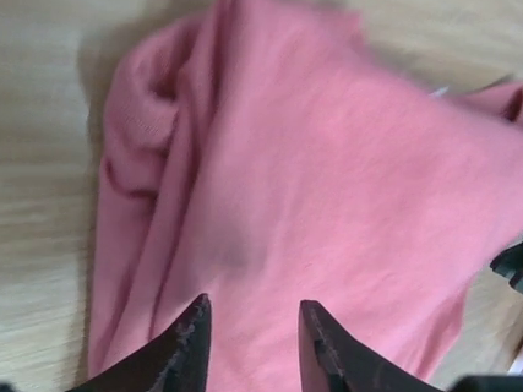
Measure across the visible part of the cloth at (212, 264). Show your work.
True span ≈ 15.6 cm
Opposite edges: (90, 358), (431, 97)
Apparent span = √((431 - 90)² + (358 - 97)²) = 429 px
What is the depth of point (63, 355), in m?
0.158
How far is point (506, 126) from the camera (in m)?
0.228
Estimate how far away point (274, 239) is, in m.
0.166
